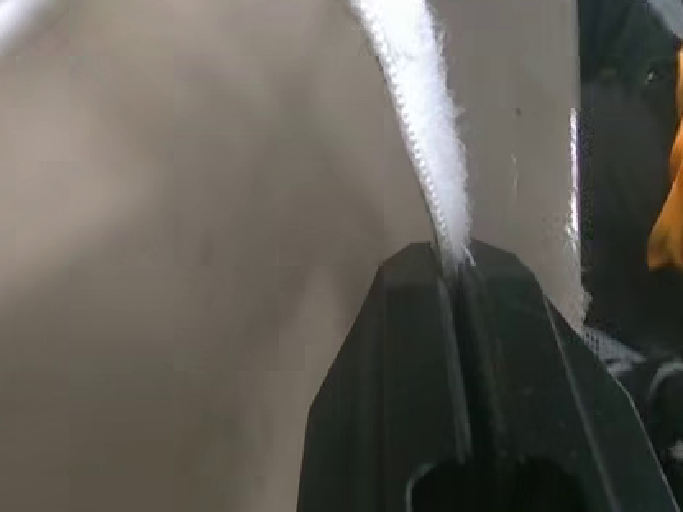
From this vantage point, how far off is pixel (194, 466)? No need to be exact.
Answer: Maybe 87 millimetres.
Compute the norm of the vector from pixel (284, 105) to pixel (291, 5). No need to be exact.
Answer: My estimate is 24 millimetres.
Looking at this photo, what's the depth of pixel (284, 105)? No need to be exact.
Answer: 117 millimetres.
